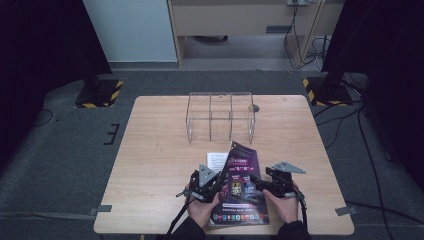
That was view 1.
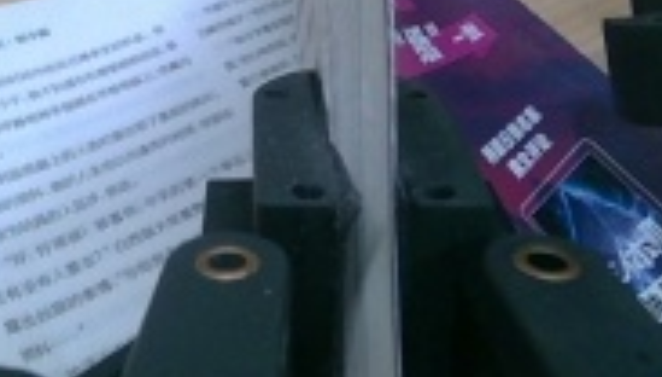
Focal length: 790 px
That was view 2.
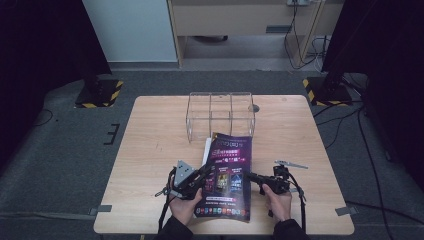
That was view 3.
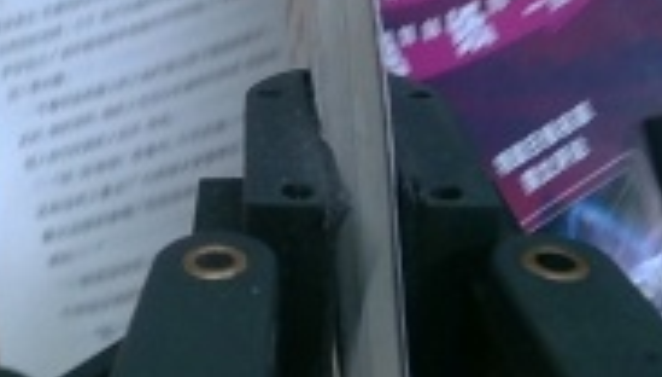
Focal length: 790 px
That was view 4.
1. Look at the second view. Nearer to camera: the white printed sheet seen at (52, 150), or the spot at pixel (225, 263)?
The spot at pixel (225, 263), I think.
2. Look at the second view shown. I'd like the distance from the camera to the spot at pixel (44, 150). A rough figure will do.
It's 18 cm away.
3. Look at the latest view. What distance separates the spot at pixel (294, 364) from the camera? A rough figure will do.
Looks like 8 cm.
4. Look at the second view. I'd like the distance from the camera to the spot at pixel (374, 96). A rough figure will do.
The depth is 8 cm.
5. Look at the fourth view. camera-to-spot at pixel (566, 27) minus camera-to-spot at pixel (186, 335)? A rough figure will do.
It's 14 cm deeper.
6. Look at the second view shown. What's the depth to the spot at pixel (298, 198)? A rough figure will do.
Maybe 8 cm.
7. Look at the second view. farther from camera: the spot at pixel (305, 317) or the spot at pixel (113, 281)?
The spot at pixel (113, 281).
